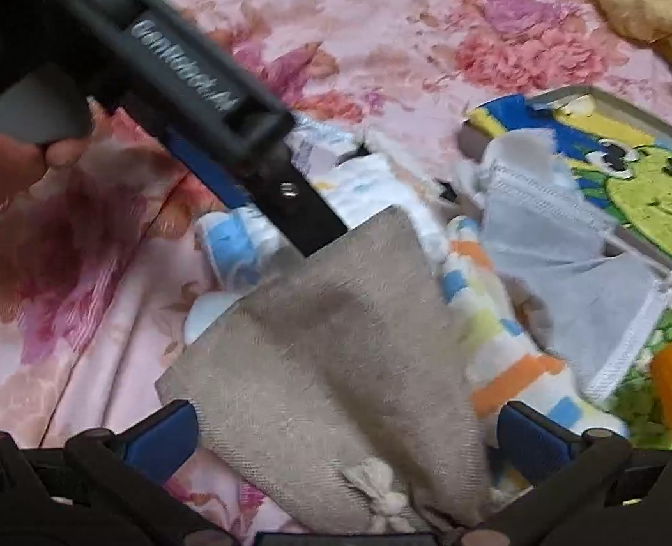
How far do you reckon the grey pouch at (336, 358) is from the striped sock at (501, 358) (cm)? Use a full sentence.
Measured point to point, the grey pouch at (336, 358) and the striped sock at (501, 358) are 5.7 cm apart.
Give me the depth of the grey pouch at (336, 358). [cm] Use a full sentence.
The distance from the camera to the grey pouch at (336, 358) is 15.6 cm.
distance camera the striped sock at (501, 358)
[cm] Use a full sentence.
The camera sees the striped sock at (501, 358) at a depth of 15.6 cm.
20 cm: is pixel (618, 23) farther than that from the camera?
Yes.
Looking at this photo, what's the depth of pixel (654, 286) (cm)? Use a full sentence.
The distance from the camera to pixel (654, 286) is 19.8 cm.
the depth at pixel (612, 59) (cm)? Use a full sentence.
In this image, the depth of pixel (612, 59) is roughly 60.3 cm.
